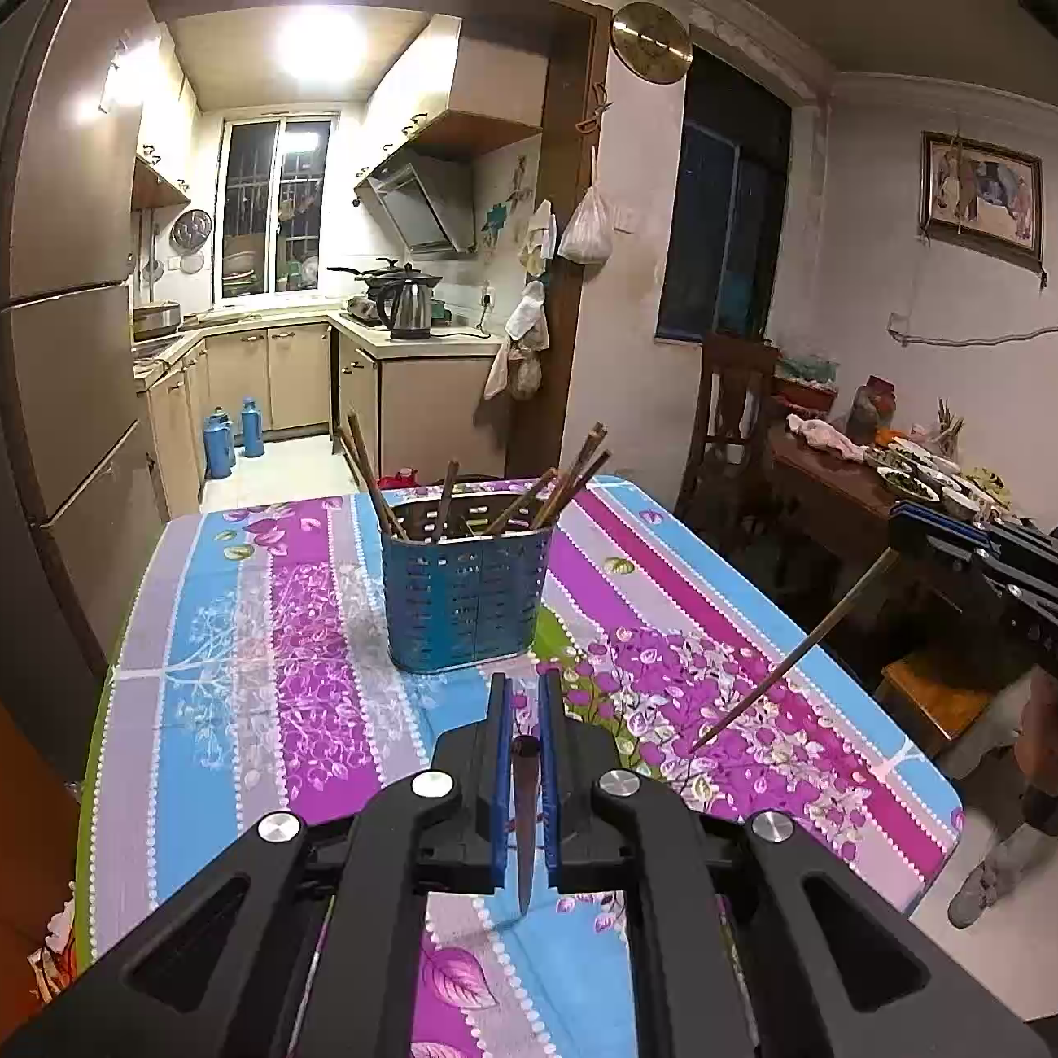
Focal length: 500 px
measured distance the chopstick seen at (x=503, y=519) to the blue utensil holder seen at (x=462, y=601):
7.7 centimeters
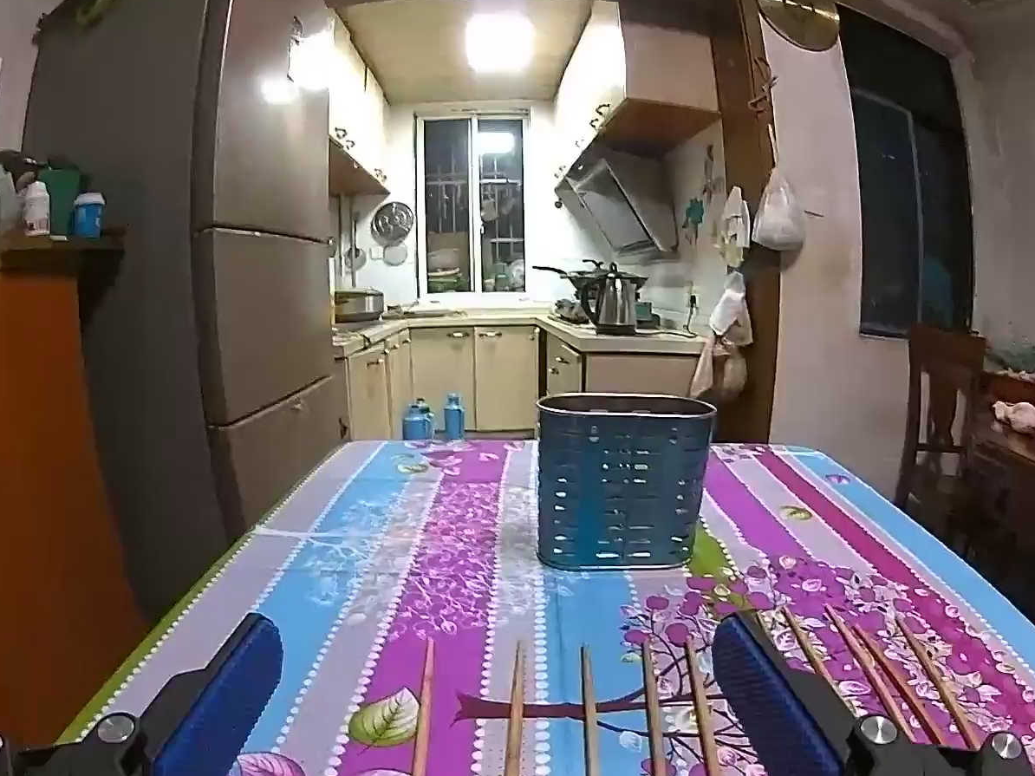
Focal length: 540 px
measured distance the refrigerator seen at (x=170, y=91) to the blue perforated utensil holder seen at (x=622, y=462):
101.3 centimeters
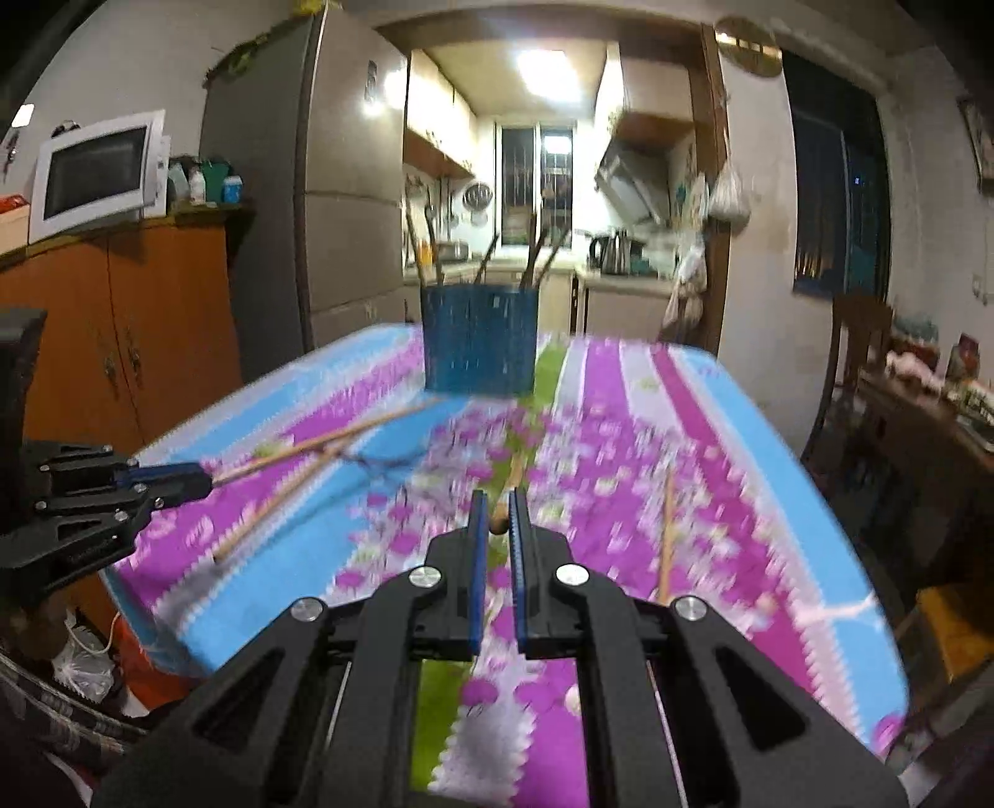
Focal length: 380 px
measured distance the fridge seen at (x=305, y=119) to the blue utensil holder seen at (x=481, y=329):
92.6 centimeters
